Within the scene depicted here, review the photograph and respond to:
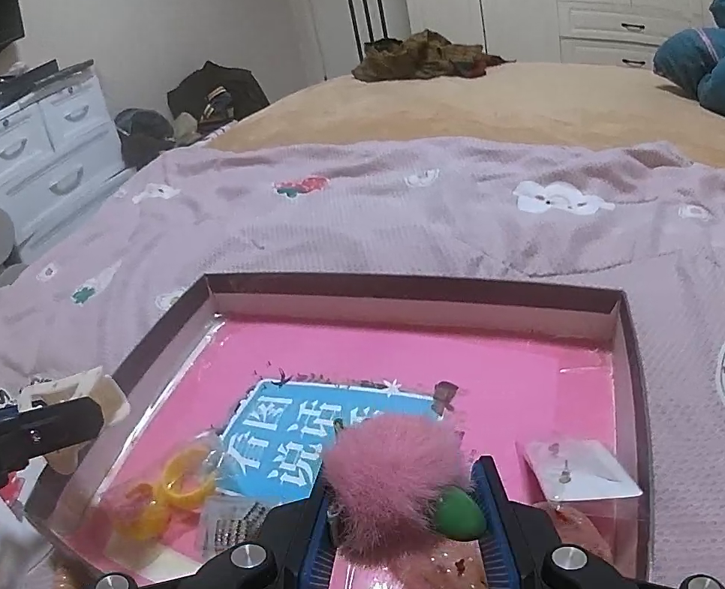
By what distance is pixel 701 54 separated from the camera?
79.1 cm

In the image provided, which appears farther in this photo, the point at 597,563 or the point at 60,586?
the point at 60,586

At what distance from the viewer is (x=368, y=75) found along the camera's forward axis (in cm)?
130.4

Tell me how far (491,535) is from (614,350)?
0.206 meters

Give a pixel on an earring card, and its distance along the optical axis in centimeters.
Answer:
[576,467], 16.3 centimeters

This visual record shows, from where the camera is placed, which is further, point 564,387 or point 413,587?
point 564,387

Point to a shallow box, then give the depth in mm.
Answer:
(633, 388), 194 mm

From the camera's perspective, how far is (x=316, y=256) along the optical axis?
1.308ft

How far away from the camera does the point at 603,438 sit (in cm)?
20.4

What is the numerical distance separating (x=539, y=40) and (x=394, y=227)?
230.5cm

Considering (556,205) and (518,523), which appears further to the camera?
(556,205)

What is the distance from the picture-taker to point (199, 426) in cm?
27.2

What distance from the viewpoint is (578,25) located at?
1.936 m

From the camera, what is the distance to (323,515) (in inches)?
3.48

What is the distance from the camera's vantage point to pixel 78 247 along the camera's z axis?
22.64 inches

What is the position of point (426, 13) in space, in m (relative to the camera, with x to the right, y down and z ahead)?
(0.309, -1.584, 2.209)

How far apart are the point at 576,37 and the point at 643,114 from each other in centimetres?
171.3

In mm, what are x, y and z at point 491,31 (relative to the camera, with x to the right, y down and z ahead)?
(648, -1454, 2148)

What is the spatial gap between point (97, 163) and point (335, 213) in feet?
4.462
